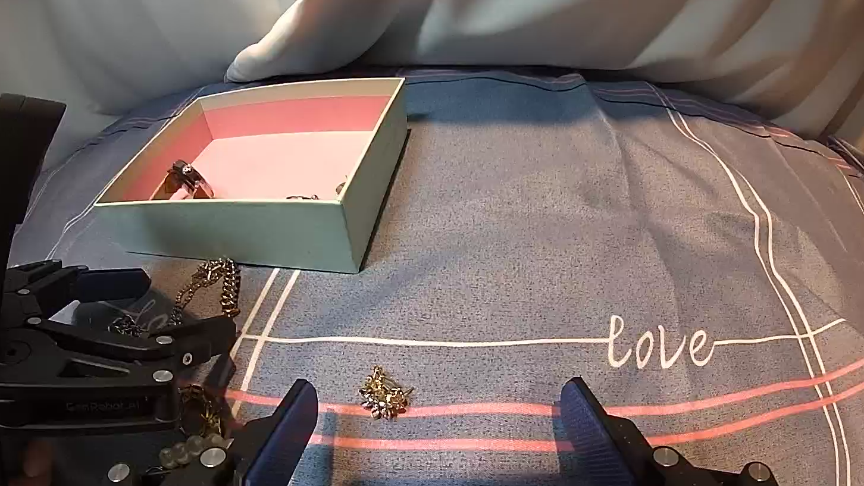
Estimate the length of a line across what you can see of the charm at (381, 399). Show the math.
Physical size ≈ 1.6 cm
Endpoints: (371, 415), (394, 381)
Size in the image = √((394 − 371)² + (415 − 381)²) = 41 px
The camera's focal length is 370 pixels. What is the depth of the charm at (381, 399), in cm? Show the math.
Depth = focal length × physical size ÷ size in the image = 370 × 1.6 ÷ 41 = 14.4 cm
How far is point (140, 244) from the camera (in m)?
0.194
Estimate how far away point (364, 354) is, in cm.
15.3
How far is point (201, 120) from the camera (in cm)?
26.5
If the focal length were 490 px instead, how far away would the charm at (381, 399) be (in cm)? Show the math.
Depth = focal length × physical size ÷ size in the image = 490 × 1.6 ÷ 41 = 19.1 cm
